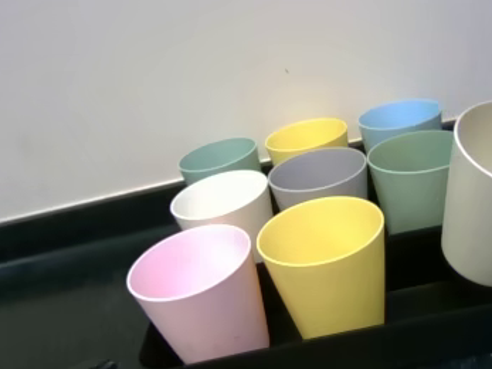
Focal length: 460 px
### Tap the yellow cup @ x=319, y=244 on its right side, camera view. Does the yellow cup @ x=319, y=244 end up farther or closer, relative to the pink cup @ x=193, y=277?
closer

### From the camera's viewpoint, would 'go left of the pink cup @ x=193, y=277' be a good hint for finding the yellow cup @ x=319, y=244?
no

